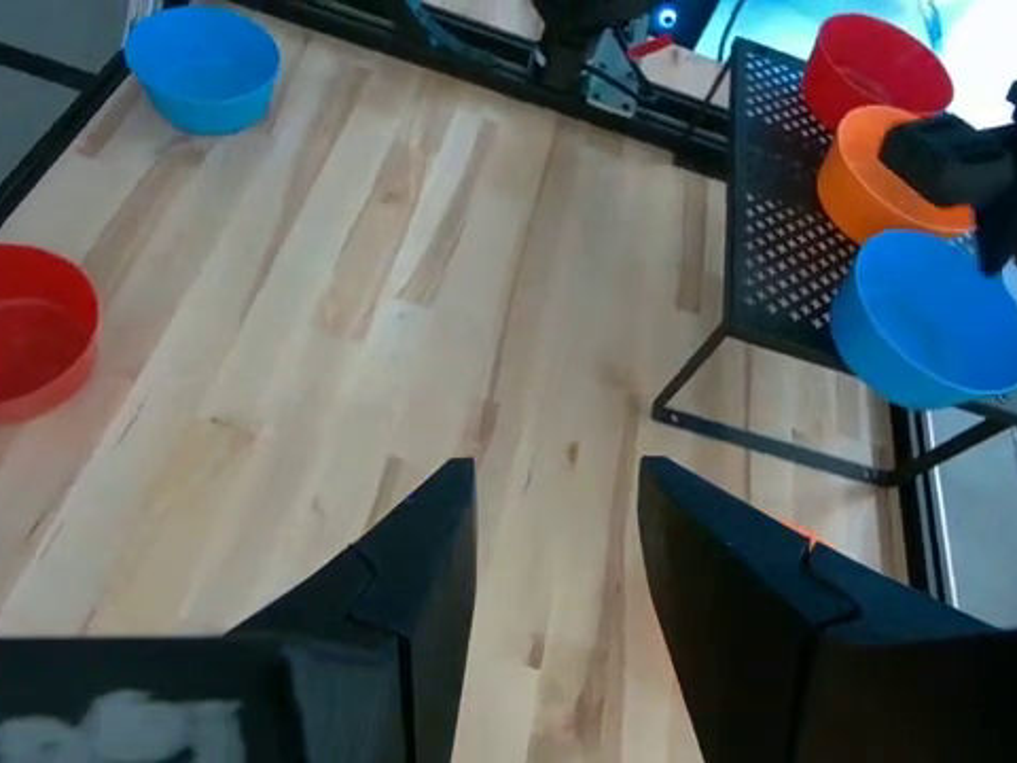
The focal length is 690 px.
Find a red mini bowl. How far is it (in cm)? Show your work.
Pixel: (876, 66)
Edges: (803, 77), (937, 57)
Apparent size = √((937 − 803)² + (77 − 57)²) = 135 px
True size ≈ 11.3 cm
Distance = focal length × true size / apparent size = 690 × 11.3 / 135 = 57.8 cm
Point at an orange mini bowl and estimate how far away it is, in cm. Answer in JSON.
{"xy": [871, 202], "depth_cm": 45.6}
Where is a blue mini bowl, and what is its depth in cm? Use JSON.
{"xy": [931, 335], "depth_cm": 44.7}
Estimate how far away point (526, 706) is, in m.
0.420
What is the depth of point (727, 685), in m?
0.077
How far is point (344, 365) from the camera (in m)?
0.505
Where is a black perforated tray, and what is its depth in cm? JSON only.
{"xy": [791, 253], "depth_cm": 47.4}
